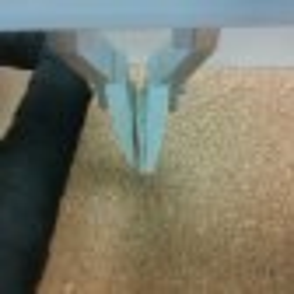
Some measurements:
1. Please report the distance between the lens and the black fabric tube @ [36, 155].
14.1 centimeters.
